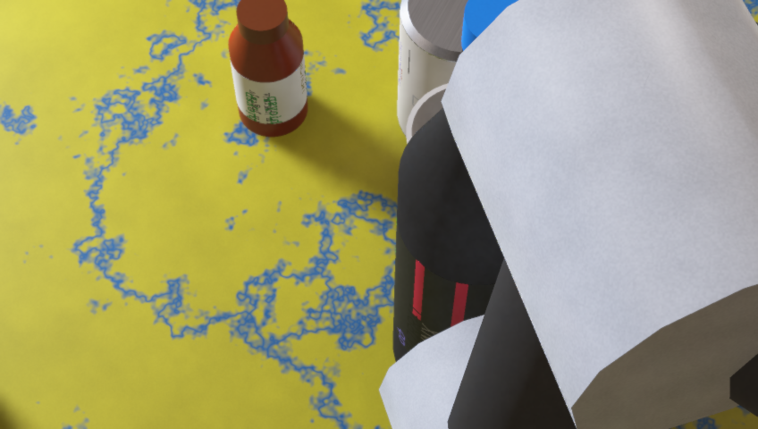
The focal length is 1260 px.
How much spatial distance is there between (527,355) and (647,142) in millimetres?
94

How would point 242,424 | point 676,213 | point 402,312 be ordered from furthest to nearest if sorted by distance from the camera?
point 242,424
point 402,312
point 676,213

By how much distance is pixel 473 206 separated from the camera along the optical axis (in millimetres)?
546

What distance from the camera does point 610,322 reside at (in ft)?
0.932

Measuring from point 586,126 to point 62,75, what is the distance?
1.973 feet

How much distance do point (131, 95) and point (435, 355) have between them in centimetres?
41.6

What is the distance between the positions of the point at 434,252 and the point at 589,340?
0.947 ft

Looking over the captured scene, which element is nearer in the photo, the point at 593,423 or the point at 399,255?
the point at 593,423

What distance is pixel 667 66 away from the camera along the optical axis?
0.980ft

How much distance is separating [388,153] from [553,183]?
0.507 meters

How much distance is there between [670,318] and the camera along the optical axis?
0.897ft

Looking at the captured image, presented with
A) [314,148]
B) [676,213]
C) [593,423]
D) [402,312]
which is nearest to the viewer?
[676,213]

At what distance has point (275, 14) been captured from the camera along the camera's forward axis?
2.414 ft

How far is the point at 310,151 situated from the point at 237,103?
0.057 m

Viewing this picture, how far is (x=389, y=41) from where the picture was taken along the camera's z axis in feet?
2.793

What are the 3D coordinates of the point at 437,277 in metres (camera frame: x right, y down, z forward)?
(0.028, 0.030, 0.594)

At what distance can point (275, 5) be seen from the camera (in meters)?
0.739

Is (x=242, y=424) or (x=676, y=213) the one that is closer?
(x=676, y=213)

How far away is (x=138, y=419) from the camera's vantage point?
714 millimetres

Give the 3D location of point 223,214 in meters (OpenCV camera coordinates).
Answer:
(-0.096, 0.000, 0.782)

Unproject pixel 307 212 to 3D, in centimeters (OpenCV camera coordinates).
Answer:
(-4.5, -0.1, 78.3)

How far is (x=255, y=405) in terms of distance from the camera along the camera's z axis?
71.9cm

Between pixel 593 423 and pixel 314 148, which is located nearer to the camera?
pixel 593 423
